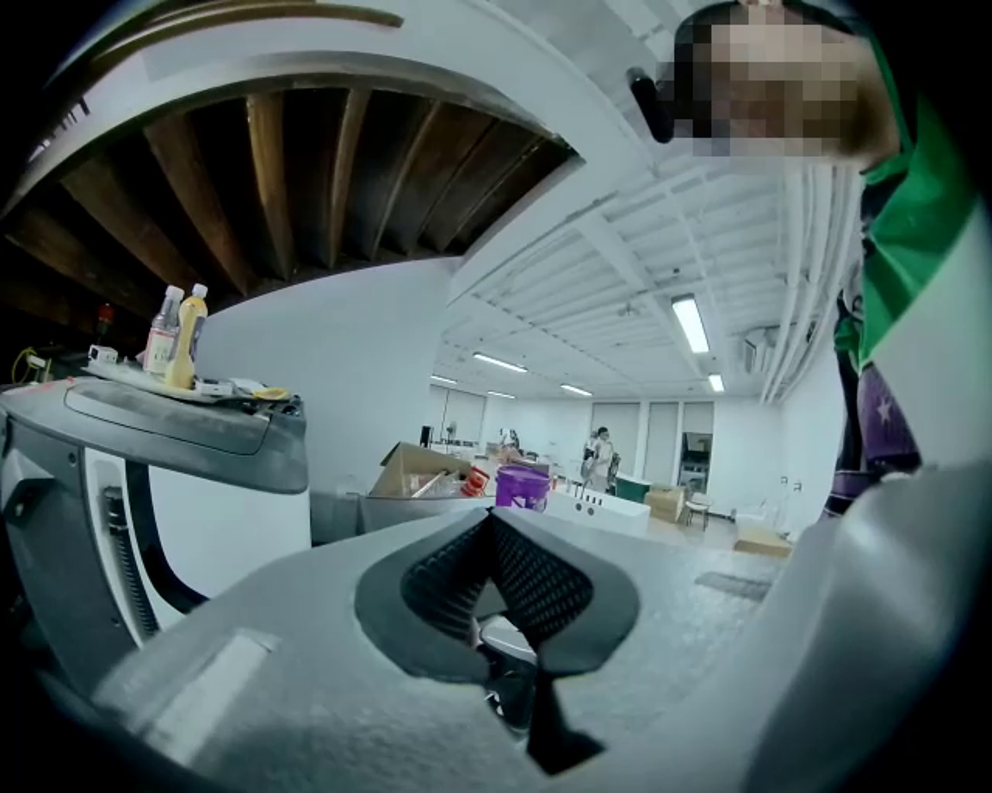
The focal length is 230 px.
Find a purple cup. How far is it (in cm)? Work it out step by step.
Position in the image: (523, 488)
Endpoints: (496, 482), (550, 488)
Apparent span = √((550 - 496)² + (488 - 482)²) = 54 px
Actual span ≈ 15.7 cm
Depth = focal length × actual span / apparent span = 230 × 15.7 / 54 = 66.9 cm
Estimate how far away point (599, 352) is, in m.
3.66
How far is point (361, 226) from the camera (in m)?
1.06
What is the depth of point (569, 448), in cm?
511.5
